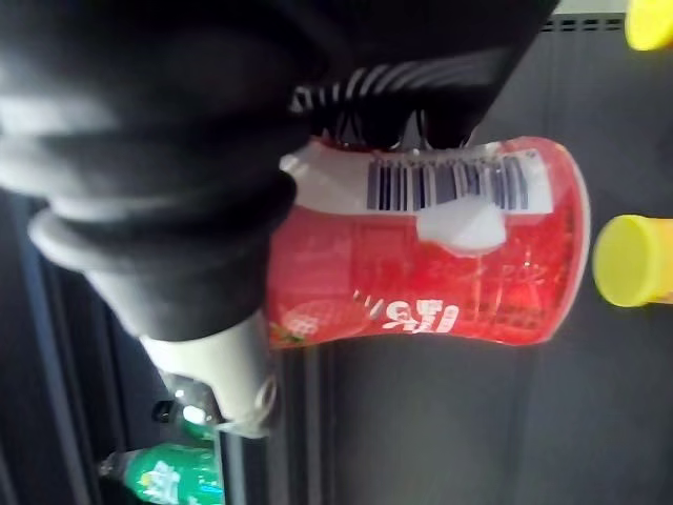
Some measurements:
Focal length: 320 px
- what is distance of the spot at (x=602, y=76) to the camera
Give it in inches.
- 14.8 in.
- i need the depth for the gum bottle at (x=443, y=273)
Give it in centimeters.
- 8.0 cm.
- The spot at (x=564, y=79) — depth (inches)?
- 15.2 in.
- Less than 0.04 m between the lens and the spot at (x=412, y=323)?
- No.
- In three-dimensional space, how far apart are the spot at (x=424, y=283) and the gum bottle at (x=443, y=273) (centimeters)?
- 0.5 cm.
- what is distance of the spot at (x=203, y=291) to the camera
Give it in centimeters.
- 5.9 cm.
